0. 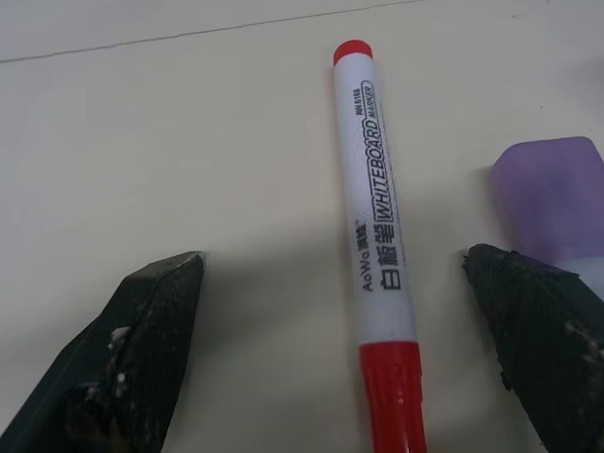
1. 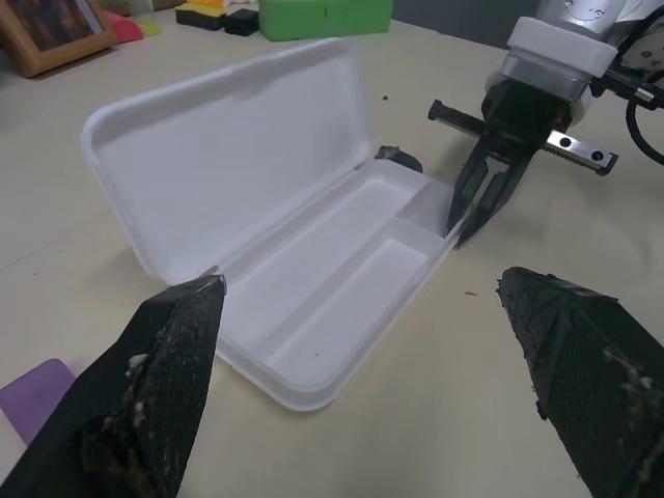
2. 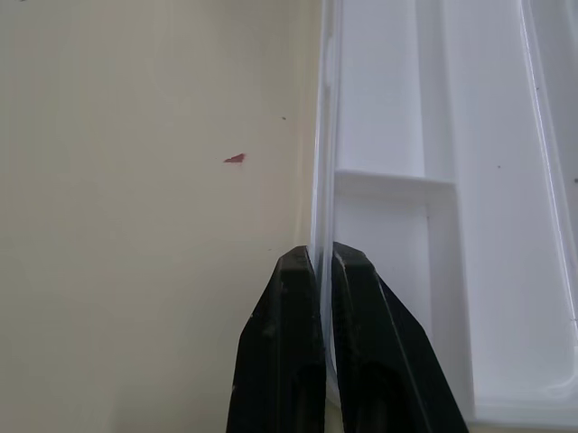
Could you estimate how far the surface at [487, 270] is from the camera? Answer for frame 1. The surface at [487, 270] lies at roughly 26.8 centimeters from the camera.
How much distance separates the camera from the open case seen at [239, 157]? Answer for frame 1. The photo places the open case seen at [239, 157] at a depth of 22.5 centimeters.
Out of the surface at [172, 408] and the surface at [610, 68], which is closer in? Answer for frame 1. Comparing the surface at [172, 408] and the surface at [610, 68], the smaller distance from the camera belongs to the surface at [172, 408].
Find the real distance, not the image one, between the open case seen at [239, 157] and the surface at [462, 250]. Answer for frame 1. Measured point to point, the open case seen at [239, 157] and the surface at [462, 250] are 15.8 centimeters apart.
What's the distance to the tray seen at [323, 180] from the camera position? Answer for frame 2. The distance from the camera to the tray seen at [323, 180] is 10.8 centimeters.
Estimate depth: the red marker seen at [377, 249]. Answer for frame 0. Measured from the camera, the red marker seen at [377, 249] is 9.6 centimeters away.
